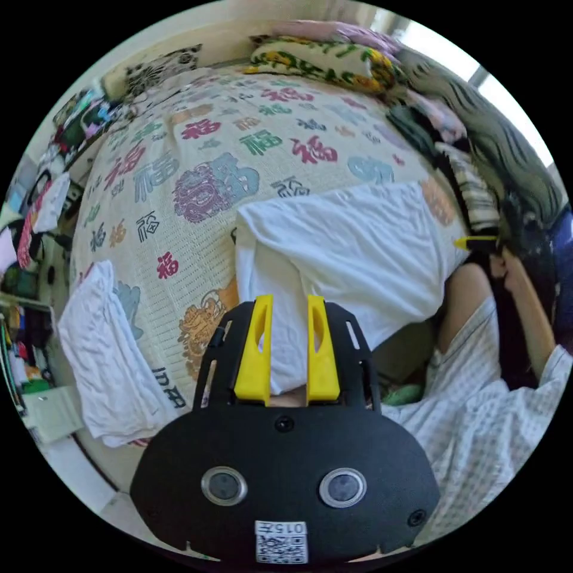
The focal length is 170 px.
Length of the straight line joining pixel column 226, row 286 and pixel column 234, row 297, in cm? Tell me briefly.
Around 2.4 centimetres.

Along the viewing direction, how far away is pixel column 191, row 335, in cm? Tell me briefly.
About 24.8 centimetres.

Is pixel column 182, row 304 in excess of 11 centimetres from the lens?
Yep

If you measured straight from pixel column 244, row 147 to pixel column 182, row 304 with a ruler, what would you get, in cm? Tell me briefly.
Somewhere around 38.0 centimetres.

